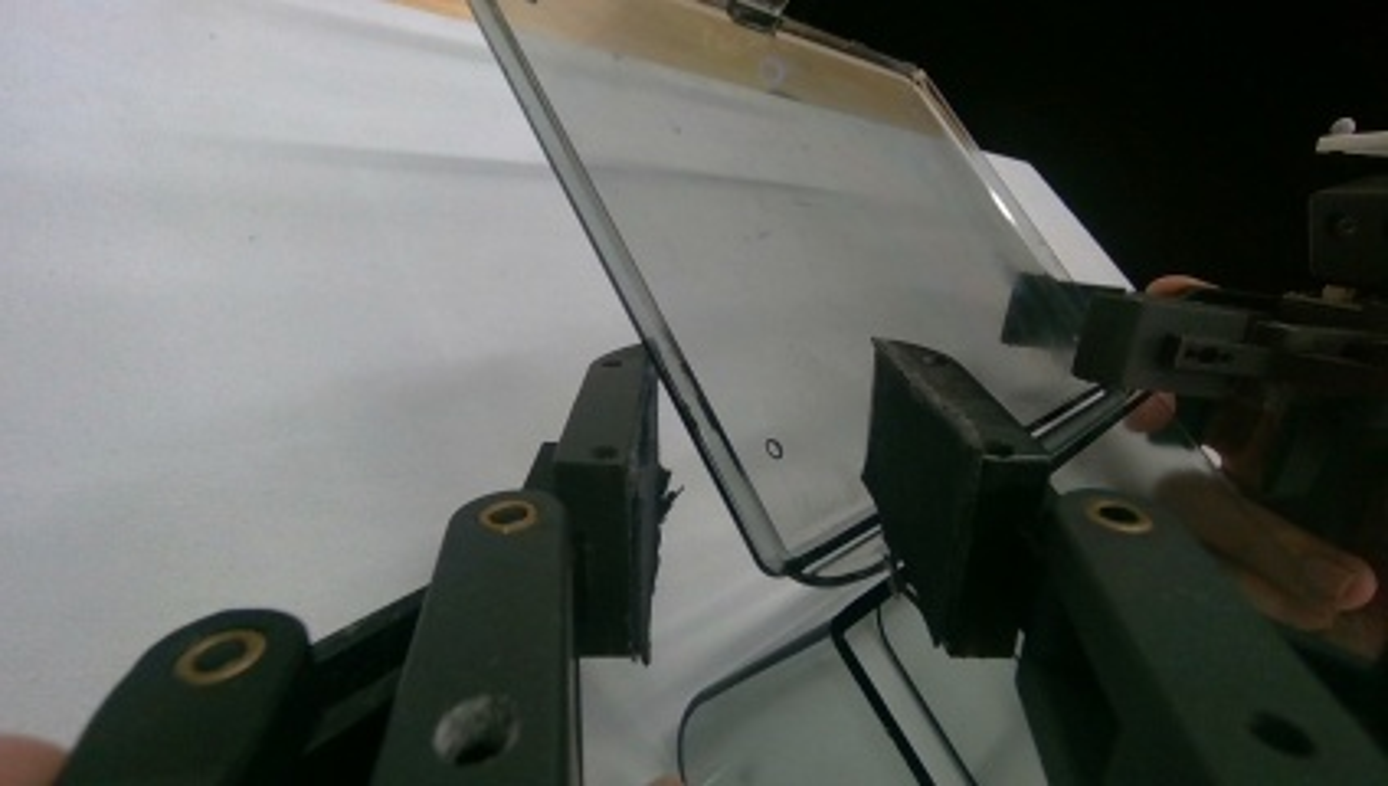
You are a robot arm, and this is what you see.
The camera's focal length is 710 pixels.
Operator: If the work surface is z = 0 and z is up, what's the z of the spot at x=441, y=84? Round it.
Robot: 0 cm.
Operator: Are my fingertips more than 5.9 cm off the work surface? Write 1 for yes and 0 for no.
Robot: 0.
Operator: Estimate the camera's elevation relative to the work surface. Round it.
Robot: 10 cm.
